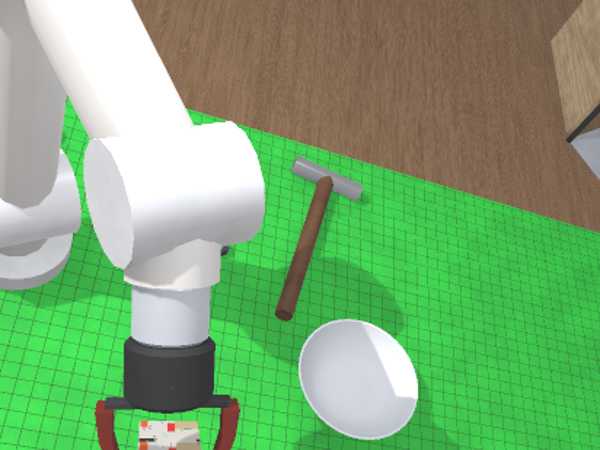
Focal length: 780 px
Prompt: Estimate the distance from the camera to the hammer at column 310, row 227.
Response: The camera is 111.4 centimeters from the hammer at column 310, row 227.

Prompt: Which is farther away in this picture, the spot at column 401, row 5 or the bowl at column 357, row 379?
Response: The spot at column 401, row 5 is more distant.

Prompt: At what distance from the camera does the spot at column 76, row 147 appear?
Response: The spot at column 76, row 147 sits about 108.5 centimeters away.

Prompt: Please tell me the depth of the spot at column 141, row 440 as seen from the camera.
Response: Maybe 71.5 centimeters.

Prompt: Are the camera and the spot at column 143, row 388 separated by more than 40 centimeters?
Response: yes

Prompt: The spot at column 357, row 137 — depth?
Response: The depth is 238.5 centimeters.

